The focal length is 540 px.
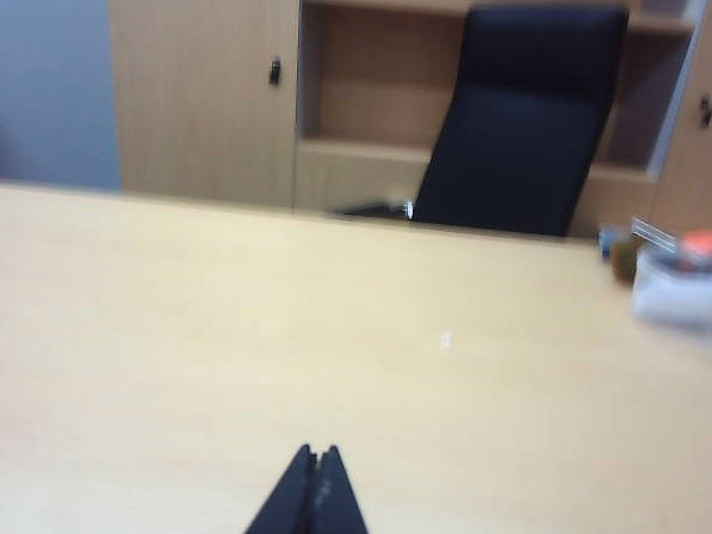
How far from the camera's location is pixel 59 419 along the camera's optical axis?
0.42m

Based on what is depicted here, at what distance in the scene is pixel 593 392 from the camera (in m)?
0.51

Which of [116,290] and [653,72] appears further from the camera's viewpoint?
[653,72]

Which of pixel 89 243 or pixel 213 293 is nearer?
pixel 213 293

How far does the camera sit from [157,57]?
1.58 m

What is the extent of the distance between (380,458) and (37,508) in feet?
0.74

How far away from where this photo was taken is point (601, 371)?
1.798 feet

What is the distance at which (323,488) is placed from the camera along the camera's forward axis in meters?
0.09

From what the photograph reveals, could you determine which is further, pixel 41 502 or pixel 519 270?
pixel 519 270

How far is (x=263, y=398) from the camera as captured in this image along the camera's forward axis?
46.5 cm

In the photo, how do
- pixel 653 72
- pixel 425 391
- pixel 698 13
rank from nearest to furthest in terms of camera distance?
pixel 425 391, pixel 698 13, pixel 653 72

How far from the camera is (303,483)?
0.283ft

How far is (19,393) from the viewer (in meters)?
0.45

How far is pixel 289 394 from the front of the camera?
0.47 meters

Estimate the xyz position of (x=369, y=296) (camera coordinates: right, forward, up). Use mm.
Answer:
(17, 674, -37)

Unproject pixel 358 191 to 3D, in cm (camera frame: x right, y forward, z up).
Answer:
(0.9, 167.1, 23.6)

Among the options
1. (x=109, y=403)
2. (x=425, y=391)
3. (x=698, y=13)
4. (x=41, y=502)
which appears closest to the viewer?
(x=41, y=502)

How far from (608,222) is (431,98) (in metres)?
0.70

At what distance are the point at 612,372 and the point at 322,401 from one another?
11.90 inches

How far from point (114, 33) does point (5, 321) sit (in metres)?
1.30

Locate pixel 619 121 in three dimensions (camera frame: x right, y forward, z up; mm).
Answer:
(870, 1756, 481)

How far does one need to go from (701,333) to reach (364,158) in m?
1.14

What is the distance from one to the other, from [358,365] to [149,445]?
20.0 cm
